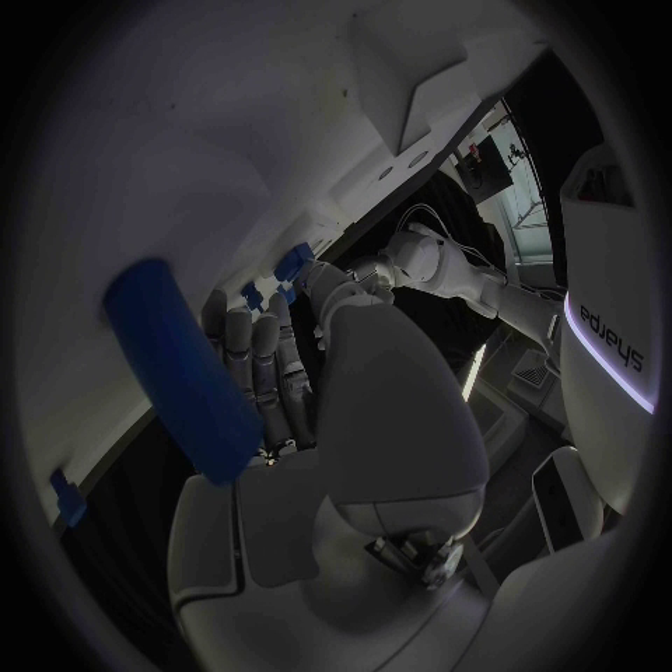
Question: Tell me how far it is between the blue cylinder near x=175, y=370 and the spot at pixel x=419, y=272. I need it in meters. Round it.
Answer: Looks like 0.39 m.

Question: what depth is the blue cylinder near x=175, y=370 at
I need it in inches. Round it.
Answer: About 1 in.

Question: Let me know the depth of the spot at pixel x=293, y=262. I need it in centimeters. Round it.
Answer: About 13 cm.

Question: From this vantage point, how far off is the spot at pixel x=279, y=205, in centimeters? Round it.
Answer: 8 cm or so.

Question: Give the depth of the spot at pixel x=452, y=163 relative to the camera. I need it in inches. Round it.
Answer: About 41 in.

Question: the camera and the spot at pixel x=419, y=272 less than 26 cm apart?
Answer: No.

